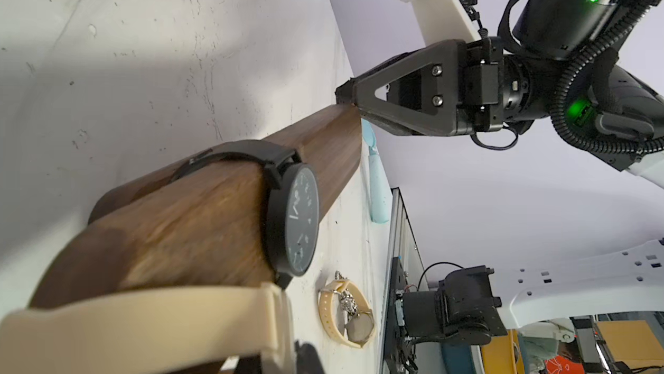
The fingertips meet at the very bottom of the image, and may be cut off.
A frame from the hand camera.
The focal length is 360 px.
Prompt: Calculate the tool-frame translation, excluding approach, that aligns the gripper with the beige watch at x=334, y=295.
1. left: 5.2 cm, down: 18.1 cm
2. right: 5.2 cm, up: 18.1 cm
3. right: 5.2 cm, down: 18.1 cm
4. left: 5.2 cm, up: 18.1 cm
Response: 3

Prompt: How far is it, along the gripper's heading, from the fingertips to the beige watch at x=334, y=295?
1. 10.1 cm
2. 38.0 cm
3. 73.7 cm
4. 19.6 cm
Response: 4

